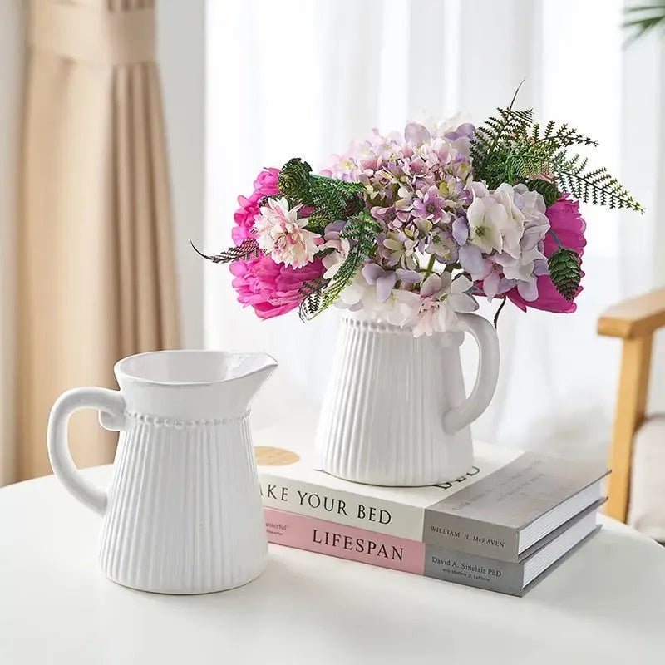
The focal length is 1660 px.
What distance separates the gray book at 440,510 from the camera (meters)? 1.26 m
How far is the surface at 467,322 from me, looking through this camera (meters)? 1.29 m
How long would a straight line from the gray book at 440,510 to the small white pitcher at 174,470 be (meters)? 0.21 m
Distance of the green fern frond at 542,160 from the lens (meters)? 1.28 m
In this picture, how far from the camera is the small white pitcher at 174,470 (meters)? 1.20 m
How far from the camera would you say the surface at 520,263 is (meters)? 1.25 m
